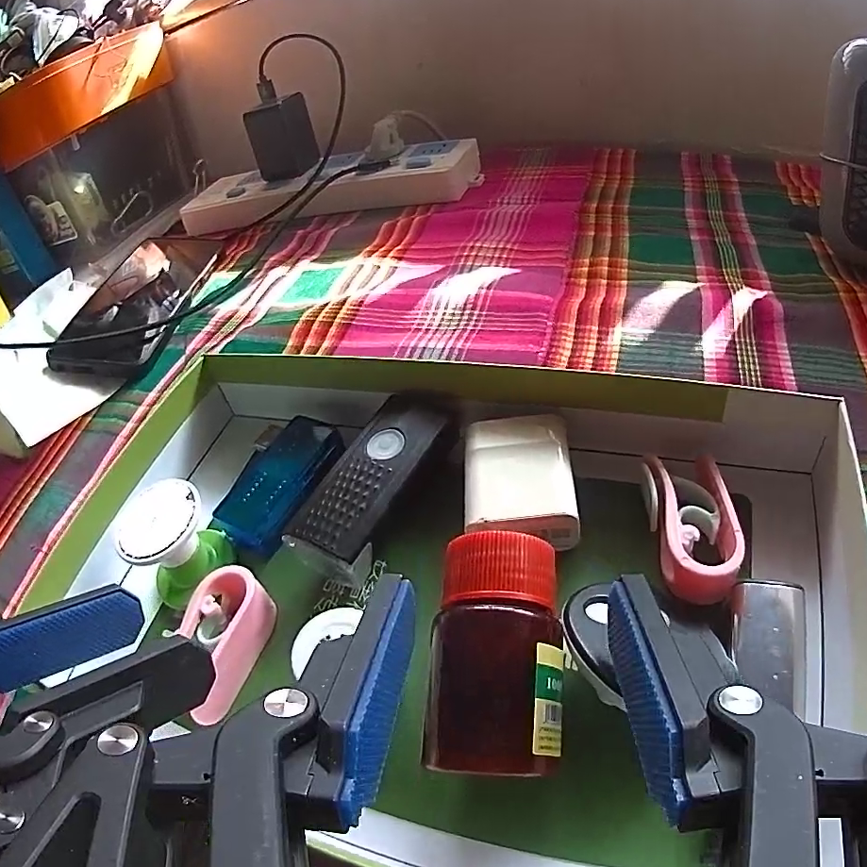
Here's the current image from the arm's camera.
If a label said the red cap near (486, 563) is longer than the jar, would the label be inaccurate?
yes
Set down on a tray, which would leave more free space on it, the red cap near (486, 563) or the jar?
the red cap
